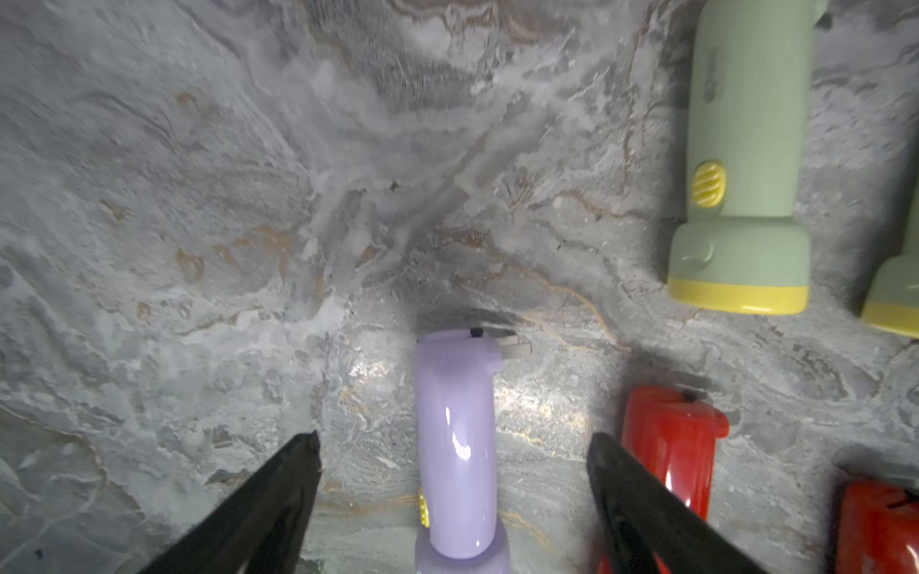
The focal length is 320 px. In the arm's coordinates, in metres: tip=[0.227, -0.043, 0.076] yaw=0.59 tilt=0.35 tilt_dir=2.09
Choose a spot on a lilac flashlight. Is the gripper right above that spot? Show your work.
Lilac flashlight: pixel (455, 447)
Going straight down, the gripper lands at: (450, 390)
Offset right in the picture ≈ 0.003 m
Offset up in the picture ≈ -0.024 m
Picture right, in the arm's axes = (cos(yaw), sin(yaw)) = (cos(0.59), sin(0.59)) = (0.831, 0.556)
Picture up, in the arm's axes = (-sin(yaw), cos(yaw)) = (-0.556, 0.831)
Move = offset right × picture right + offset up × picture up = 0.003 × (0.831, 0.556) + (-0.024) × (-0.556, 0.831) = (0.016, -0.018) m
Goal = tip + move = (0.227, -0.043) + (0.016, -0.018) = (0.243, -0.061) m
Length of the move = √(0.016² + (-0.018)²) = 0.024 m
Lined up (within 0.02 m)? 0.024 ≥ 0.02, so no
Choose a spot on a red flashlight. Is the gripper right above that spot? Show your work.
Red flashlight: pixel (671, 437)
Going straight down, the gripper lands at: (450, 390)
Offset right in the picture ≈ 0.099 m
Offset up in the picture ≈ -0.024 m
Picture right, in the arm's axes = (cos(yaw), sin(yaw)) = (cos(0.59), sin(0.59)) = (0.831, 0.556)
Picture up, in the arm's axes = (-sin(yaw), cos(yaw)) = (-0.556, 0.831)
Move = offset right × picture right + offset up × picture up = 0.099 × (0.831, 0.556) + (-0.024) × (-0.556, 0.831) = (0.096, 0.035) m
Goal = tip + move = (0.227, -0.043) + (0.096, 0.035) = (0.323, -0.008) m
Length of the move = √(0.096² + 0.035²) = 0.102 m
Lined up (within 0.02 m)? 0.102 ≥ 0.02, so no
